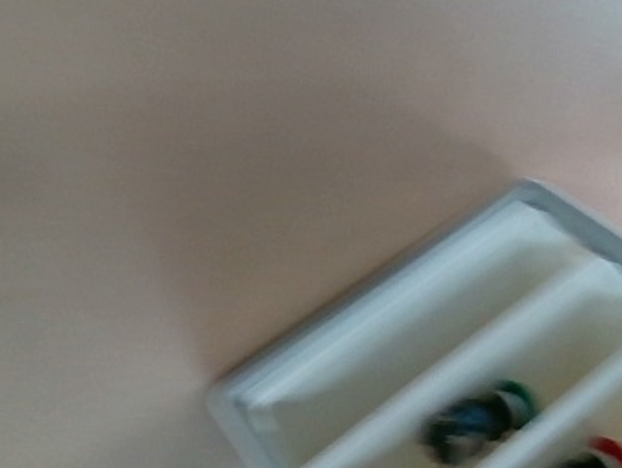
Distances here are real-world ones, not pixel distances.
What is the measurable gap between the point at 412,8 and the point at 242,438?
0.897ft

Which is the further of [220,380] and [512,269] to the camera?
[512,269]

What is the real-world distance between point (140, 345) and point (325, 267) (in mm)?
128

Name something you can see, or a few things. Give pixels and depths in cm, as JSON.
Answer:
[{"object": "cabinet", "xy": [262, 430], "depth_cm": 44.8}]

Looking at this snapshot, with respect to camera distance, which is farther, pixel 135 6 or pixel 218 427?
pixel 218 427

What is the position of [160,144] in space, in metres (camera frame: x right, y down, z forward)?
(-0.072, -0.043, 0.338)

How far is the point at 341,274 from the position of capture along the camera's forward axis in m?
0.473

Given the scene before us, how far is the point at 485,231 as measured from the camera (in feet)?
1.640

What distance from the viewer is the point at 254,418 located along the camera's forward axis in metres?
0.454

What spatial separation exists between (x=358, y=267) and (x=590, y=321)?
174mm

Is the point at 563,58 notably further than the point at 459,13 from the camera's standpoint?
Yes

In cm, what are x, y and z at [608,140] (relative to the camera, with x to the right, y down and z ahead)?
(23.5, -7.3, 55.8)

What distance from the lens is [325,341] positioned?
0.468m

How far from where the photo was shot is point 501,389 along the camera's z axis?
0.509 metres

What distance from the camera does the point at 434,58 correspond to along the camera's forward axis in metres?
0.406

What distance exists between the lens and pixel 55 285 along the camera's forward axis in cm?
35.2

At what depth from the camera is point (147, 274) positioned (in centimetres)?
38.1

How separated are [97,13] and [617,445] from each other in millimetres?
420
